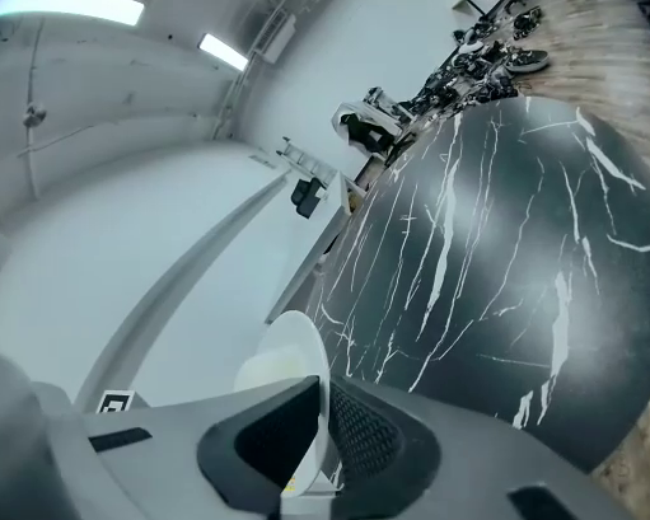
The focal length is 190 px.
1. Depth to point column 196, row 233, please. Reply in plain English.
The camera is separated from point column 196, row 233 by 137.9 cm.
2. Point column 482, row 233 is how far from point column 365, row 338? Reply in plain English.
The actual distance between point column 365, row 338 and point column 482, row 233 is close to 23.8 cm.
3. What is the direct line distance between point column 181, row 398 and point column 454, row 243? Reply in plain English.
distance from point column 181, row 398 to point column 454, row 243 is roughly 124.9 cm
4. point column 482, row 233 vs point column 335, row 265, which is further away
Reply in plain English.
Seen from the camera, of point column 482, row 233 and point column 335, row 265 the further one is point column 335, row 265.
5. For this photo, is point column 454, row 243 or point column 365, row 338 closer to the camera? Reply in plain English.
Looking at point column 454, row 243 and point column 365, row 338, the camera sits closer to point column 454, row 243.
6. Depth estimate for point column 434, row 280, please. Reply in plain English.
The z-distance from the camera to point column 434, row 280 is 23.7 cm.
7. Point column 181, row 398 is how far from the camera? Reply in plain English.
The camera sees point column 181, row 398 at a depth of 69.3 cm.
